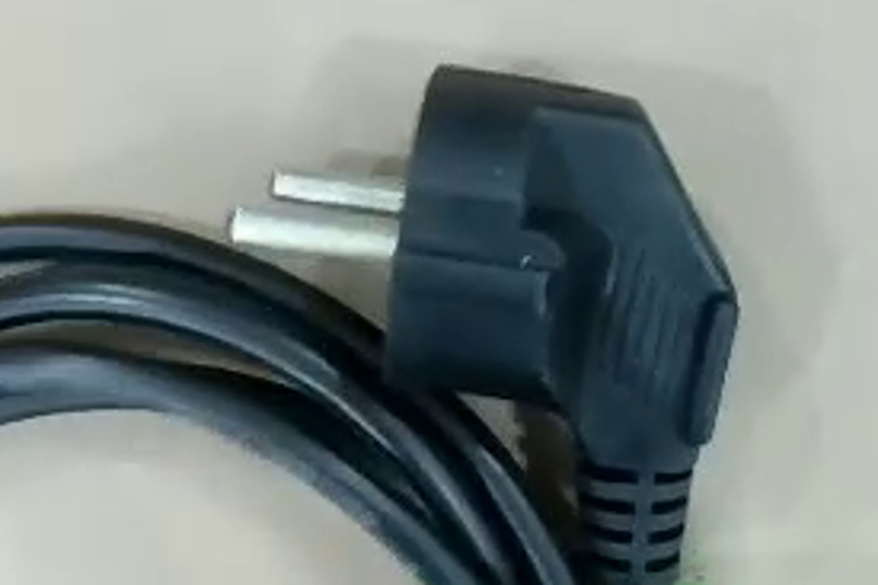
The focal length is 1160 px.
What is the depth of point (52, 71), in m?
0.136
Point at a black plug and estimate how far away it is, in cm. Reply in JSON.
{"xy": [560, 286], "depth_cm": 12.3}
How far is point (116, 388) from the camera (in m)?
0.135
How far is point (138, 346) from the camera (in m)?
0.140
